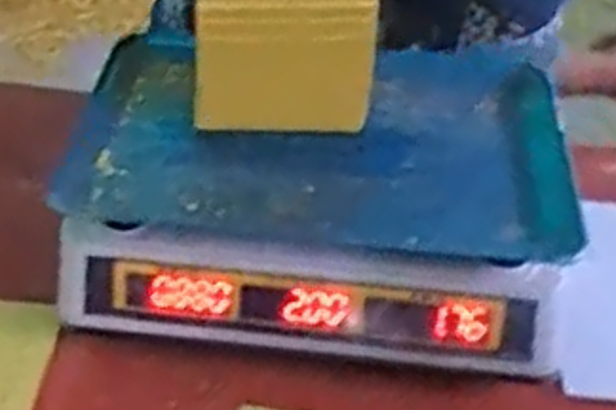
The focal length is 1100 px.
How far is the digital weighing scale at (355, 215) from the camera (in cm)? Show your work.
Endpoints: (50, 178), (587, 232)
Real span ≈ 39.6 cm
Span in the image = sqrt((587 - 50)^2 + (232 - 178)^2) = 540 px
Distance from the camera = focal length * real span / span in the image = 1100 * 39.6 / 540 = 80.7 cm
